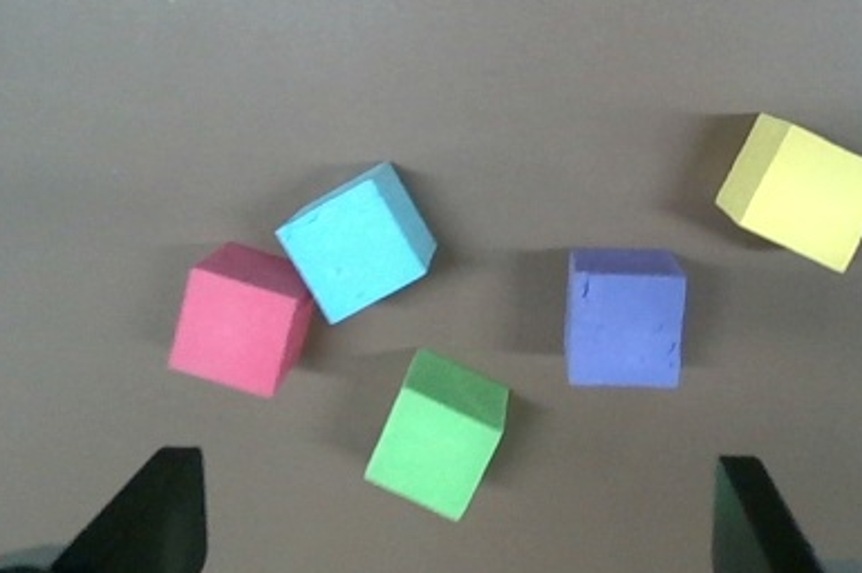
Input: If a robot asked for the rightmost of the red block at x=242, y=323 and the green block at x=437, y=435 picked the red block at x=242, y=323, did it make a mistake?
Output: yes
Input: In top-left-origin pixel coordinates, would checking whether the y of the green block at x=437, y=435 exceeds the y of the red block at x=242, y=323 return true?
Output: yes
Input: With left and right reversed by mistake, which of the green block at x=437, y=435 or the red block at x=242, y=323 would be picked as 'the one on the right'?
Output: the red block
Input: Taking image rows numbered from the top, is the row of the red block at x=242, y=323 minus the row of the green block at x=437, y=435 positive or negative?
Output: negative
